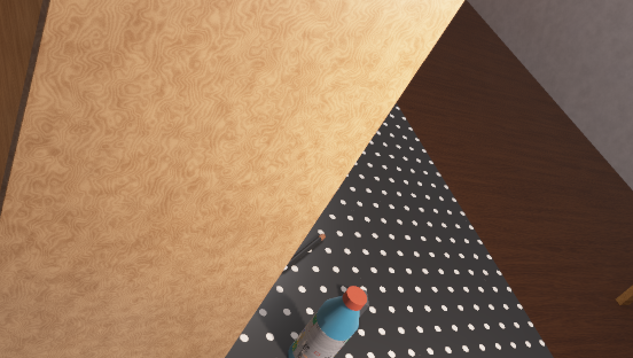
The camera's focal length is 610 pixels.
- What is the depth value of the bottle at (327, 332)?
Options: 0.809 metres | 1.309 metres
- 0.809 metres
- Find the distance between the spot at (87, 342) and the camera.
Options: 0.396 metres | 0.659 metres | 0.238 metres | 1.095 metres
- 0.659 metres
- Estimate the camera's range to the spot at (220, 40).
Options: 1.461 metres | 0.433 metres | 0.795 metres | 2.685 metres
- 0.433 metres
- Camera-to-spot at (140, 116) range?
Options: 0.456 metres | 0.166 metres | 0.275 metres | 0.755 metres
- 0.456 metres
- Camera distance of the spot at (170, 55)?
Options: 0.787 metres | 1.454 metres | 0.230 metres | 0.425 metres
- 0.425 metres
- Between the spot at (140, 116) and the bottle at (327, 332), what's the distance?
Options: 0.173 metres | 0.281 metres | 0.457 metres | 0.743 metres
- 0.457 metres
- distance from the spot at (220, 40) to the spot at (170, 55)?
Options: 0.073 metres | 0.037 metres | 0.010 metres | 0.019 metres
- 0.037 metres
